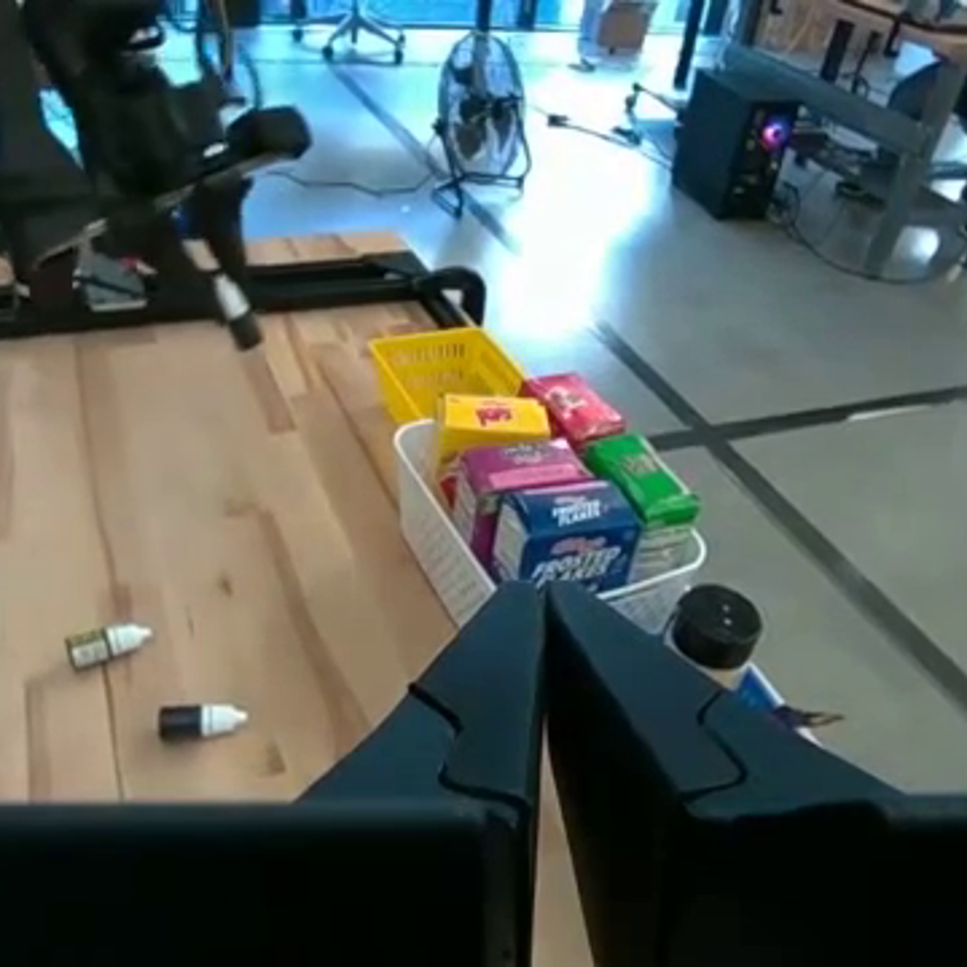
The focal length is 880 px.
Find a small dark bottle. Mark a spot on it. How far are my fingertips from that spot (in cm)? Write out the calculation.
Where the fingertips would meet: pixel (561, 627), depth ≈ 10.9 cm
Small dark bottle: pixel (715, 621), depth ≈ 46.1 cm
Forward = object depth − fingertip depth = 46.1 − 10.9 = 35.2 cm
Right of the fingertips ≈ 11.6 cm
Down from the fingertips ≈ 5.7 cm
Total distance = √(forward² + right² + down²) = √(35.2² + 11.6² + 5.7²) = 37.5 cm
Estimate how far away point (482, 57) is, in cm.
338.9
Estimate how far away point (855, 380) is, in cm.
263.5
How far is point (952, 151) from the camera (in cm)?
341.2
